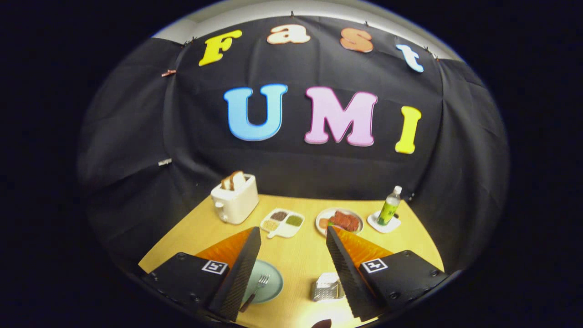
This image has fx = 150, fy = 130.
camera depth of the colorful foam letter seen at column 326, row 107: 23.9in.
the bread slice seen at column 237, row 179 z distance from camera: 24.2in.
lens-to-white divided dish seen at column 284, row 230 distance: 21.2in.
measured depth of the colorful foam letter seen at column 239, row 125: 26.5in.
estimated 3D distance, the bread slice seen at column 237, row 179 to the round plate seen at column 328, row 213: 17.3in.
